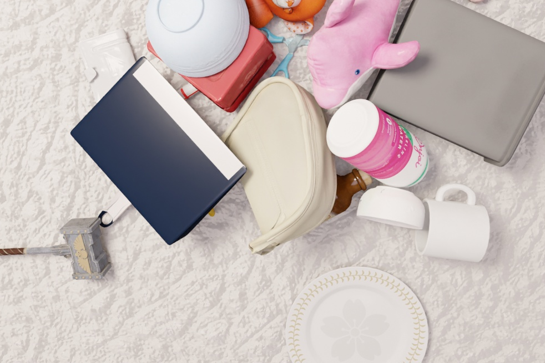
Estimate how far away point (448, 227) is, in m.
0.758
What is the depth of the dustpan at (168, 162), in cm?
81.0
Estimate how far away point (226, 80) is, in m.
0.734
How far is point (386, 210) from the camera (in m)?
0.772
